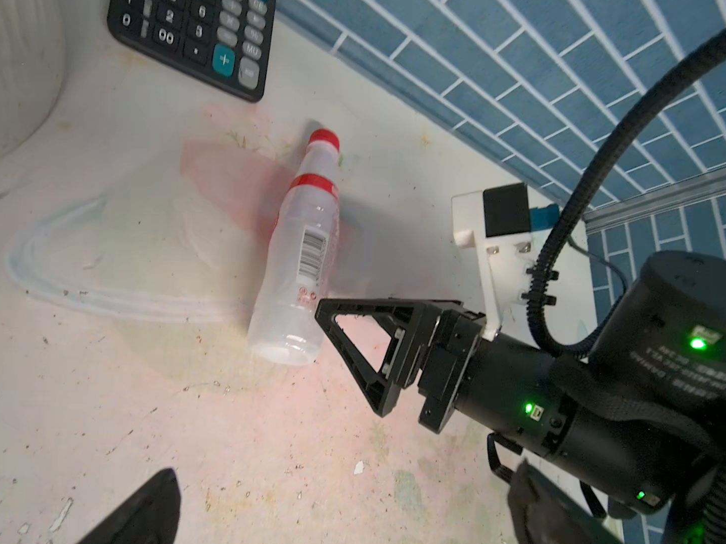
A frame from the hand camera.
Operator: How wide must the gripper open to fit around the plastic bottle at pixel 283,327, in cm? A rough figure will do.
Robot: About 5 cm.
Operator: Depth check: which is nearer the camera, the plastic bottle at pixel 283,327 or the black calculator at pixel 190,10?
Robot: The plastic bottle.
